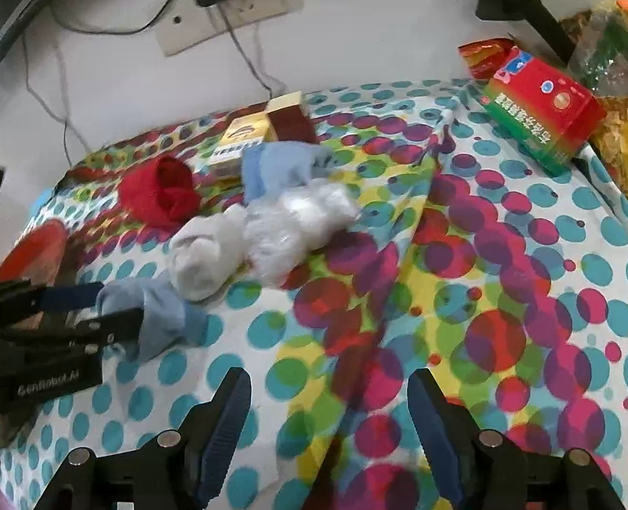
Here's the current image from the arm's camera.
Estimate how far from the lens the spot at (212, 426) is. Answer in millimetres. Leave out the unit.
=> 77
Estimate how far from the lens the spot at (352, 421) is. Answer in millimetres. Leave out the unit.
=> 138
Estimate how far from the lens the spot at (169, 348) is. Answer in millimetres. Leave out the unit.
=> 195
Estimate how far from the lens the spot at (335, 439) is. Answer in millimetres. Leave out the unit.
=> 135
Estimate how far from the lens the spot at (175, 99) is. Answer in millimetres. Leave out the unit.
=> 398
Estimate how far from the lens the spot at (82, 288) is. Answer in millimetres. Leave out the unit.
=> 194
